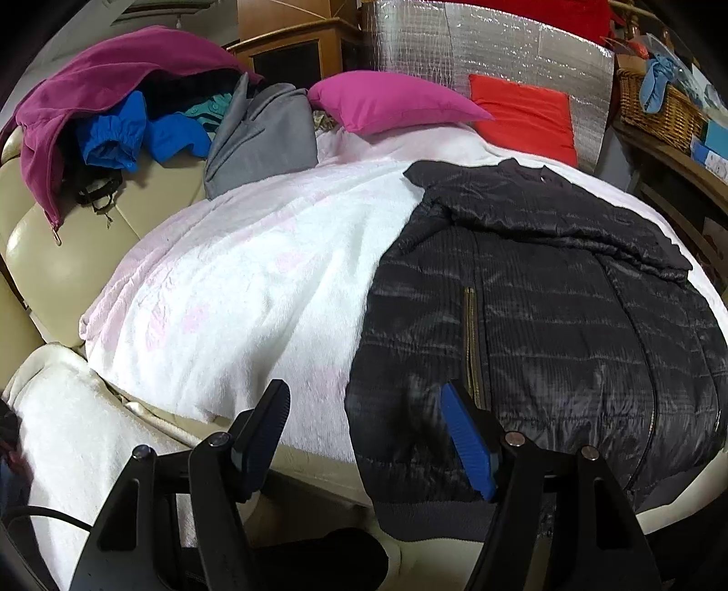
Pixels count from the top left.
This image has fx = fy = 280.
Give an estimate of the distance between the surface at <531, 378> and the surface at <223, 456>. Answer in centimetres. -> 17.3 cm
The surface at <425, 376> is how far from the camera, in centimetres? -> 16.5 cm
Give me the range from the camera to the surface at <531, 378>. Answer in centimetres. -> 15.4 cm
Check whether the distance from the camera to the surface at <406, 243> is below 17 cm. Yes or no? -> No
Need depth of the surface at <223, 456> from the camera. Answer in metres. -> 0.065 m
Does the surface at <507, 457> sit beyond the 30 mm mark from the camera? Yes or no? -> Yes
